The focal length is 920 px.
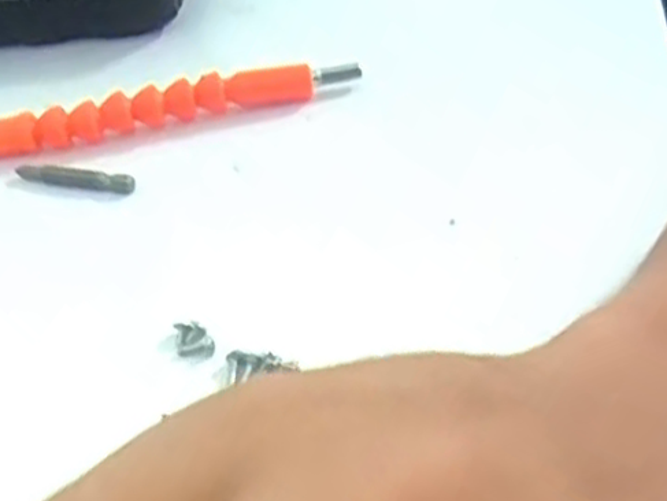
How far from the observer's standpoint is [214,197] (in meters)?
0.348

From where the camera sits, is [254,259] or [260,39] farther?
[260,39]

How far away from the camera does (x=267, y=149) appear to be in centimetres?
36.4

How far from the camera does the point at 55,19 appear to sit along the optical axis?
41.4cm

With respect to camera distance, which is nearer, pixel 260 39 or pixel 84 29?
pixel 84 29

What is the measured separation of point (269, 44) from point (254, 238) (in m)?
0.349

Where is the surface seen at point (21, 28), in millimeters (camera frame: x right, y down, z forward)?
(-141, -101, 417)

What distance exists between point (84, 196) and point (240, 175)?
0.060m

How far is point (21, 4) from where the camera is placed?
413 millimetres

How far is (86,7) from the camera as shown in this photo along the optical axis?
0.411 m

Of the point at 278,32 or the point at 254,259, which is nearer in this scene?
the point at 254,259

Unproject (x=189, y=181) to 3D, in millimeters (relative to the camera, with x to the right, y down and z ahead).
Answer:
(-55, -26, 349)

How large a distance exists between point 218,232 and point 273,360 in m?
0.080

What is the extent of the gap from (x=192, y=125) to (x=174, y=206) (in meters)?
0.048

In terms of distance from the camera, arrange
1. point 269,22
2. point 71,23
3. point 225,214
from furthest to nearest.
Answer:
point 269,22, point 71,23, point 225,214

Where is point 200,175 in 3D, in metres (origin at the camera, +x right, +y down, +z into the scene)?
(-0.051, -0.028, 0.350)

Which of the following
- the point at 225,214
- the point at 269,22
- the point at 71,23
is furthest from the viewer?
the point at 269,22

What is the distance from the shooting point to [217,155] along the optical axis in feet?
1.171

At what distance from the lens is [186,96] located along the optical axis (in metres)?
0.369

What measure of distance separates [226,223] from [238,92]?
0.059 meters

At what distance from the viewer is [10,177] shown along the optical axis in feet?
1.164

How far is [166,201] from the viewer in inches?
13.66
